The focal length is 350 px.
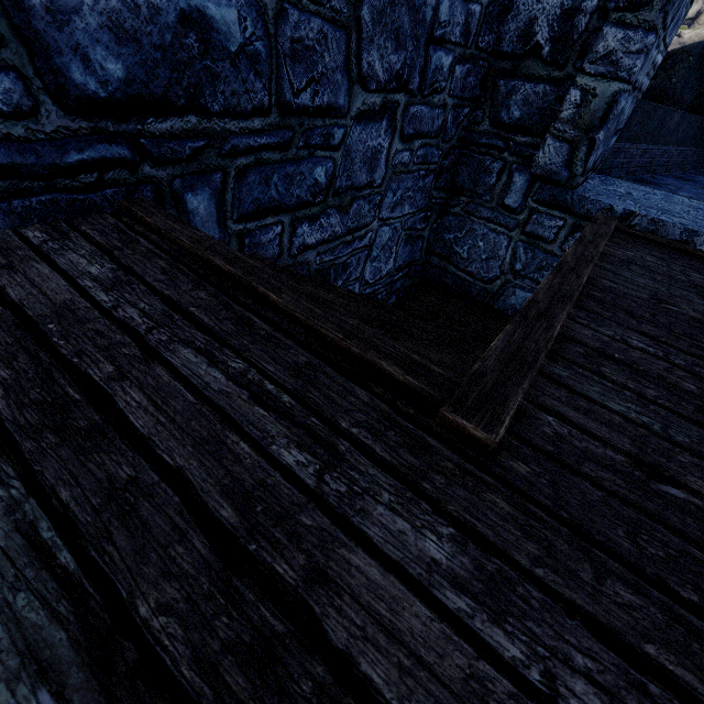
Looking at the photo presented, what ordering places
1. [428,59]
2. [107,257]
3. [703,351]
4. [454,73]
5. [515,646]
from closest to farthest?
[515,646] < [107,257] < [703,351] < [428,59] < [454,73]

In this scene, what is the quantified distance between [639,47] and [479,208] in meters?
2.08

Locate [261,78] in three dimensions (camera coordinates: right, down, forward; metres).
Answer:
(-0.56, -1.70, 2.19)

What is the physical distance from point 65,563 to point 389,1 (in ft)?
12.3

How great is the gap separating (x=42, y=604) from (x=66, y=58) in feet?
6.56

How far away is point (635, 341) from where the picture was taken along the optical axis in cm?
165

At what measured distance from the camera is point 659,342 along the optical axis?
1676 mm

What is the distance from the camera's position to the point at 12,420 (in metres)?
0.84

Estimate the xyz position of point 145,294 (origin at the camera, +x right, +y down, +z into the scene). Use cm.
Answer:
(-76, -21, 129)

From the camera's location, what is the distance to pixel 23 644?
1.85 feet

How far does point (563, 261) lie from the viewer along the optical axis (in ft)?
6.95

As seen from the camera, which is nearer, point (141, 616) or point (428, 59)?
point (141, 616)

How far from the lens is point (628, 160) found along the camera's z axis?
5.91 m

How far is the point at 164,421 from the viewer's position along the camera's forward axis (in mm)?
906

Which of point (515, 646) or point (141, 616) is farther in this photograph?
point (515, 646)

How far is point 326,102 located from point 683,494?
307 cm

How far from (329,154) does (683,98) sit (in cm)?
778

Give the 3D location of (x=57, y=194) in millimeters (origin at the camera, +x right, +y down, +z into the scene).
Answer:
(-1406, -754, 1682)

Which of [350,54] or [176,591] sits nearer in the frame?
[176,591]

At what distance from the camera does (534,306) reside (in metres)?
1.61

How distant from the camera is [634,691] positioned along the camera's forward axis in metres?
0.65

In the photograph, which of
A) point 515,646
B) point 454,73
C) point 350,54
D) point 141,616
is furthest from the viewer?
point 454,73

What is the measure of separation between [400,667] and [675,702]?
0.51m
